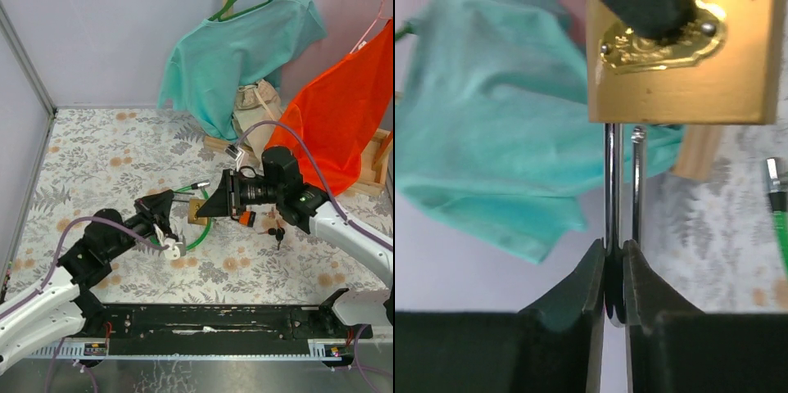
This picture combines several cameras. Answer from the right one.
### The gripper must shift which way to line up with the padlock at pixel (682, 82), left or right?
right

